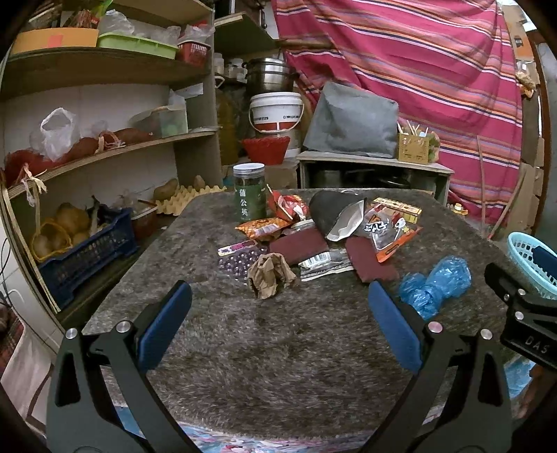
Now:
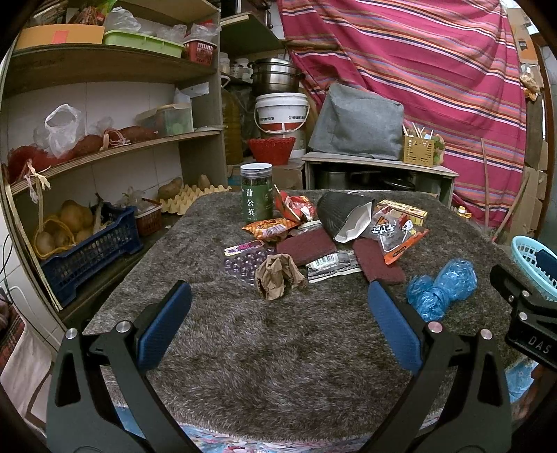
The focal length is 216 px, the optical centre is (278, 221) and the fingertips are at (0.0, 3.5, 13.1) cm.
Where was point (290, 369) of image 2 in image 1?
[282, 367]
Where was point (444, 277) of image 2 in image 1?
[437, 275]
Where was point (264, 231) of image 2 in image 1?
[257, 231]
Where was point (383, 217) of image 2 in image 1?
[375, 215]
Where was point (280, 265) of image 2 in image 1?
[272, 264]
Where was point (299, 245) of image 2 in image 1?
[291, 244]
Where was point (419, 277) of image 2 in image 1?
[411, 275]
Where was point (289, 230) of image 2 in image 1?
[282, 229]
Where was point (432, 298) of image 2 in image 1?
[424, 295]
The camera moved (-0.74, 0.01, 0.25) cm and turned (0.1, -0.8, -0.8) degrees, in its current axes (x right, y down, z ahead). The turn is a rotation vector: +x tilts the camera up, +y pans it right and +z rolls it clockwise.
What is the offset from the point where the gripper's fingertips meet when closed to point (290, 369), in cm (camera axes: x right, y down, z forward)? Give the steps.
Match in image 1: (282, 367)
Lens distortion: too large to triangulate
Depth by eye ≈ 16.3 cm
Right of the camera ≈ 1.1 cm
Down from the camera ≈ 13.4 cm
From the fingertips = (right, down, depth) − fingertips = (1.1, 13.4, 16.3) − (0.0, 3.5, 13.1) = (1.1, 9.9, 3.2) cm
If I closed now, would that point be between the fingertips? no
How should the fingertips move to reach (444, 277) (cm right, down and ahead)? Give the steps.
Match in image 1: (437, 275)
Lens distortion: too large to triangulate
Depth by eye ≈ 20.0 cm
Right of the camera ≈ 20.3 cm
Down from the camera ≈ 6.9 cm
From the fingertips = (right, down, depth) − fingertips = (20.3, 6.9, 20.0) − (0.0, 3.5, 13.1) = (20.3, 3.4, 6.9) cm
If I closed now, would that point be between the fingertips? no
